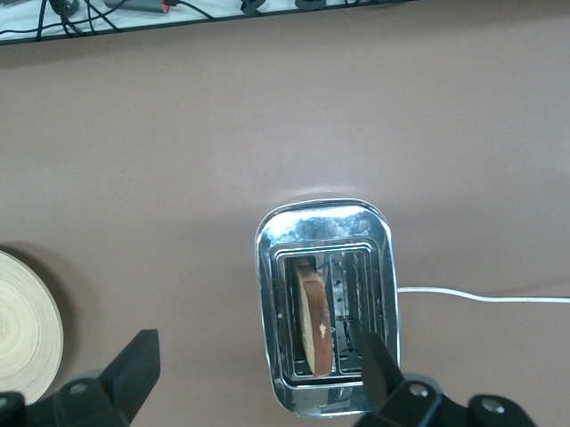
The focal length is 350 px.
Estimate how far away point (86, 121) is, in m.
0.57
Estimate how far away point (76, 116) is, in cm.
57.2
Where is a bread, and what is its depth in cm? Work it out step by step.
Position in the image: (315, 318)
Edges: (309, 263), (320, 376)
Size in the image = √((320 − 309)² + (376 − 263)²) = 114 px
Actual size ≈ 11.6 cm
Distance = focal length × actual size / size in the image = 350 × 11.6 / 114 = 35.6 cm
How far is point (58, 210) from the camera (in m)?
0.59
